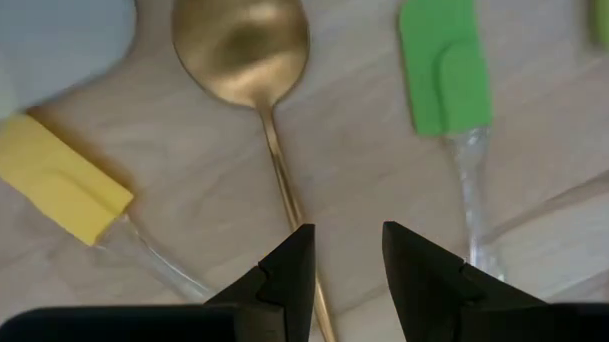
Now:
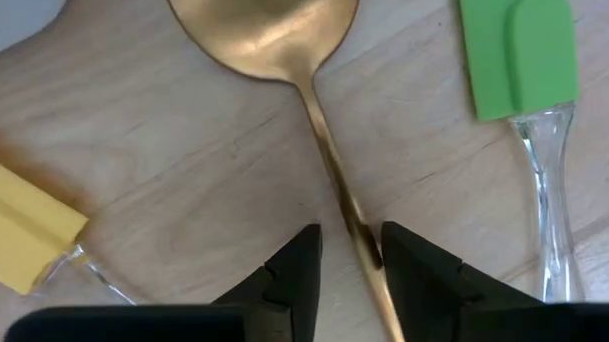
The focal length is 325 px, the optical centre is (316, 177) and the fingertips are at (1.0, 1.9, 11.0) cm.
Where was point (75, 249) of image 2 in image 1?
[124, 217]
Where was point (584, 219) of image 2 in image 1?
[504, 216]
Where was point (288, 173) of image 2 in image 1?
[262, 175]
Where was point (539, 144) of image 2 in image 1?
[466, 157]
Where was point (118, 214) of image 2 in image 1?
[154, 194]
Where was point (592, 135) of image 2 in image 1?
[505, 152]
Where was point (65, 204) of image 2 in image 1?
[120, 184]
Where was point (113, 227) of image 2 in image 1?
[151, 202]
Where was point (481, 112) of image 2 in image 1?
[420, 130]
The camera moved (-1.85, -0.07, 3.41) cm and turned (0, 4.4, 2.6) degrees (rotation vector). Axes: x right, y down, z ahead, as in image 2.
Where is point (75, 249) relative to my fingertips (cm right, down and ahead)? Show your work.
Same point in image 1: (124, 217)
Lens distortion: small
With the camera's turn undone = (124, 217) rotated by (0, -4.4, -2.6) degrees = (91, 229)
Parallax in y = 229 - 249 = -20 px
Pixels from centre = 229 - 177 = 52 px
Depth = (focal length · move down - pixels from centre · move ahead) / parallax = (325 · (-0.07) - 52 · 3.41) / (-20) = (-22.75 - 177.32) / (-20) = -200.07 / (-20) = 10.0 cm
Right of the camera = (x - centre x) · depth / focal length = (75 - 316) · 10.0 / 325 = -7.4 cm
Down from the camera = (y - centre y) · depth / focal length = (249 - 177) · 10.0 / 325 = 2.2 cm
From the fingertips = (right, down, depth) - fingertips = (-7.4, 2.2, 10.0) - (1.0, 1.9, 11.0) = (-8.4, 0.3, -1.0) cm
Between the fingers? no
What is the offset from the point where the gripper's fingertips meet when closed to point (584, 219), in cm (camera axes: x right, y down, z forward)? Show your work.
Same point in image 1: (504, 216)
Lens distortion: small
With the camera's turn undone = (504, 216) rotated by (0, -4.4, -2.6) degrees = (474, 207)
Parallax in x = 474 - 584 = -110 px
Pixels from centre = 474 - 316 = 158 px
Depth = (focal length · move right - pixels from centre · move ahead) / parallax = (325 · (-1.85) - 158 · 3.41) / (-110) = (-601.25 - 538.78) / (-110) = -1140.03 / (-110) = 10.4 cm
Right of the camera = (x - centre x) · depth / focal length = (584 - 316) · 10.4 / 325 = 8.6 cm
Down from the camera = (y - centre y) · depth / focal length = (219 - 177) · 10.4 / 325 = 1.3 cm
From the fingertips = (right, down, depth) - fingertips = (8.6, 1.3, 10.4) - (1.0, 1.9, 11.0) = (7.6, -0.6, -0.6) cm
Between the fingers? no
